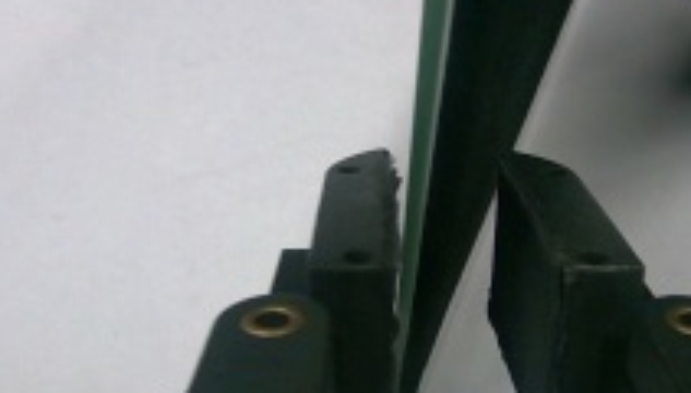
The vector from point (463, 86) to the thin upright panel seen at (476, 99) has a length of 0.3cm.
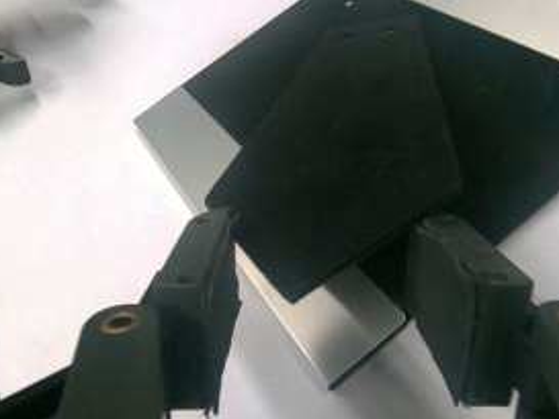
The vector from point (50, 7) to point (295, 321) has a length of 32.2cm.
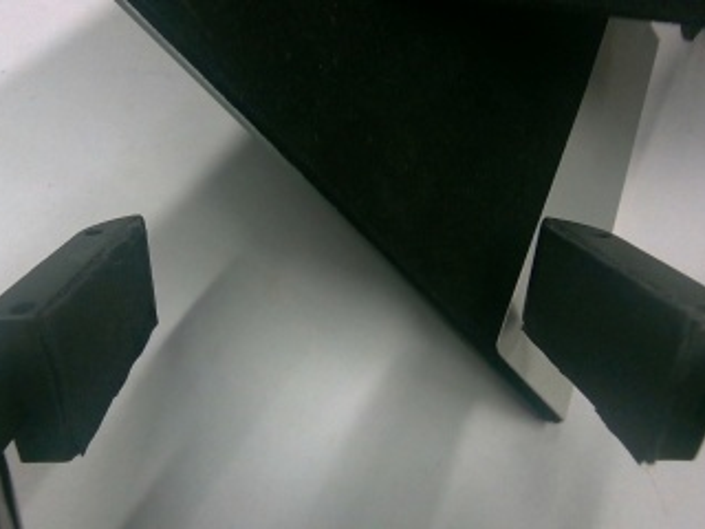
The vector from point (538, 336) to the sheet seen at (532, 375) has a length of 3.0cm.
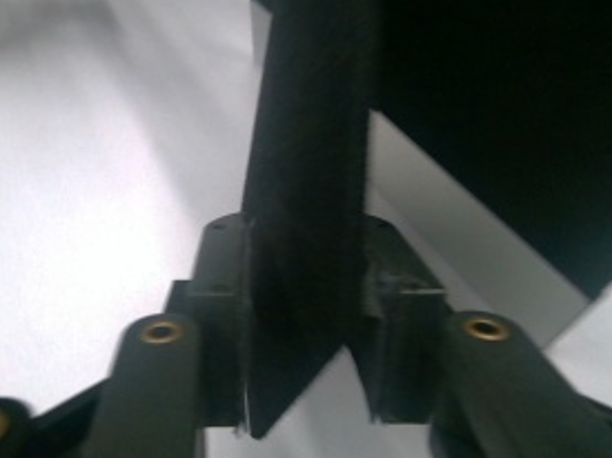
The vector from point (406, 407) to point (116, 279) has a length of 11.3cm.
